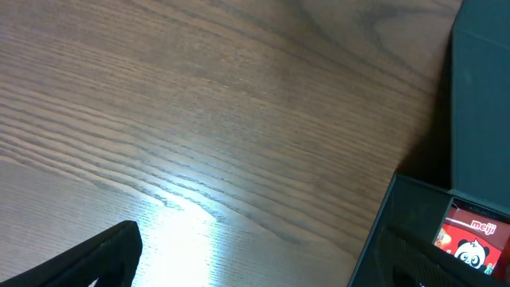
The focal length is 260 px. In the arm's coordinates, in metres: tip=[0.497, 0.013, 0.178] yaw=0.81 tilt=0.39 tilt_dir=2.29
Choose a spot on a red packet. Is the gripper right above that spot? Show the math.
Red packet: at (473, 236)
Spot straight below the gripper: (249, 163)
Offset right in the picture ≈ 0.190 m
Offset up in the picture ≈ -0.051 m
Picture right, in the arm's axes = (cos(yaw), sin(yaw)) = (cos(0.81), sin(0.81)) = (0.689, 0.724)
Picture up, in the arm's axes = (-sin(yaw), cos(yaw)) = (-0.724, 0.689)
Move = offset right * picture right + offset up * picture up = 0.190 * (0.689, 0.724) + (-0.051) * (-0.724, 0.689) = (0.168, 0.102) m
Target = tip + move = (0.497, 0.013) + (0.168, 0.102) = (0.665, 0.115) m
Distance to move = sqrt(0.168^2 + 0.102^2) = 0.197 m
Lined up (within 0.02 m)? 0.197 >= 0.02, so no
